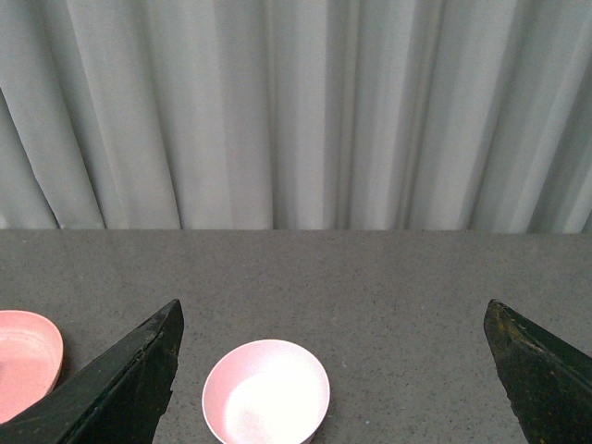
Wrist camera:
**Question:** What is the depth value of the bowl at <266, 391>?
A) 58.6 centimeters B) 86.0 centimeters C) 39.9 centimeters
**Answer:** C

**Question:** sideways offset the bowl at <266, 391> vs gripper
A) right: 4.1 centimeters B) left: 4.1 centimeters
**Answer:** B

